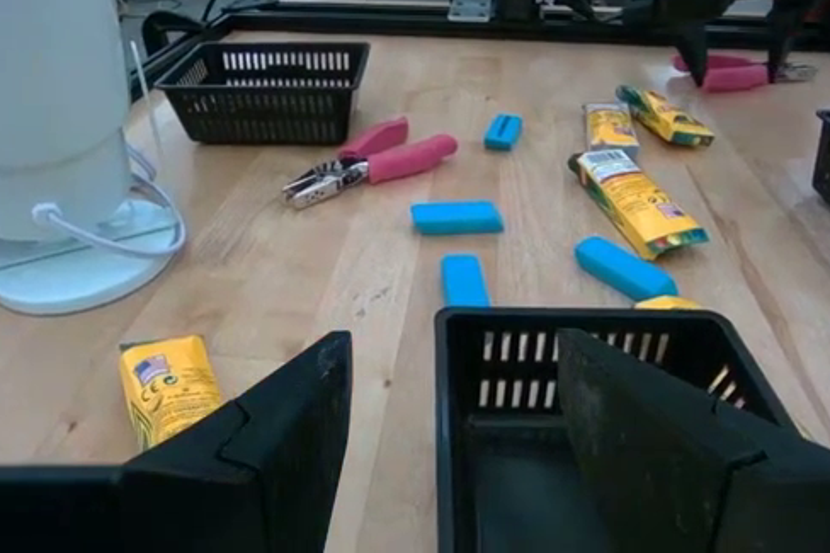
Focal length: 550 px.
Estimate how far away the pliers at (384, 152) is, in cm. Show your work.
Real size ~ 12.2 cm
Edge pixels: (296, 179), (444, 134)
Size in the image = sqrt((444 - 296)**2 + (179 - 134)**2) = 155 px
Distance from the camera = focal length * real size / size in the image = 550 * 12.2 / 155 = 43.3 cm
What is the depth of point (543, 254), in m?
0.342
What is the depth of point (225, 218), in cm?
37.7
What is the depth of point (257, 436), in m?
0.064
